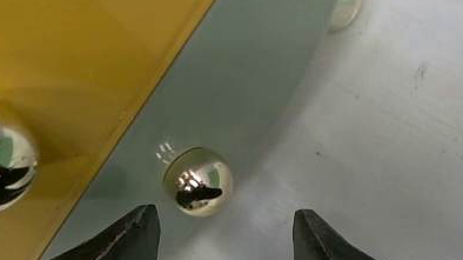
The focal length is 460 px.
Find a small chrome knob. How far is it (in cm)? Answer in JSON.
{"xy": [198, 180], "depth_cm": 14.4}
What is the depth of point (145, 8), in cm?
10.6
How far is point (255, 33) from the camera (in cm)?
13.3
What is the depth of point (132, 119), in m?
0.123
